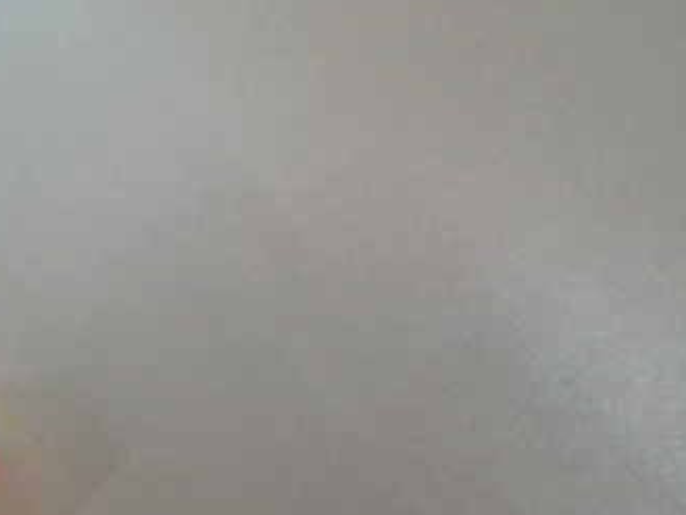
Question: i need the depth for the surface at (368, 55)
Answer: 405 mm

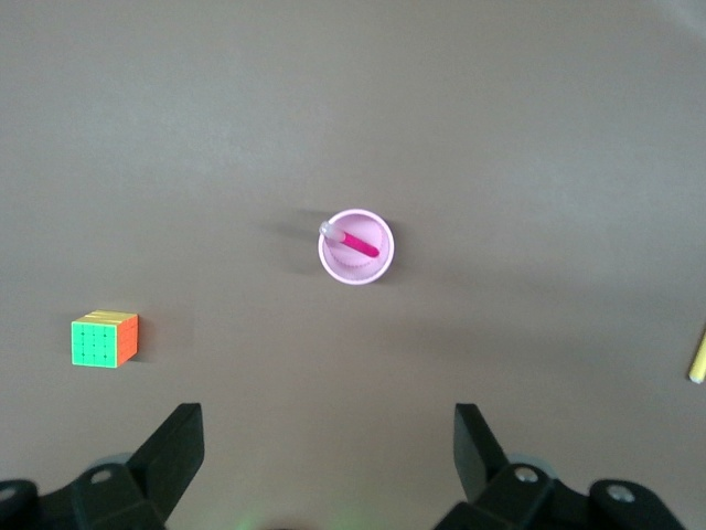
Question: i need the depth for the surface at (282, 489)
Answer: 667 mm

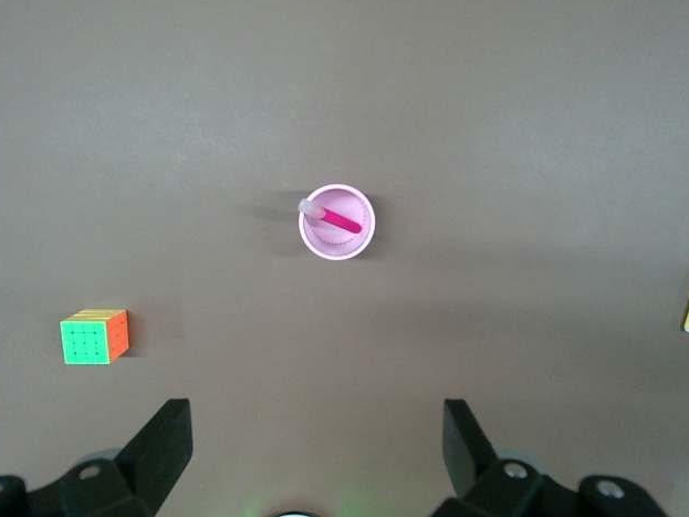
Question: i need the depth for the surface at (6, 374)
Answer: 626 mm

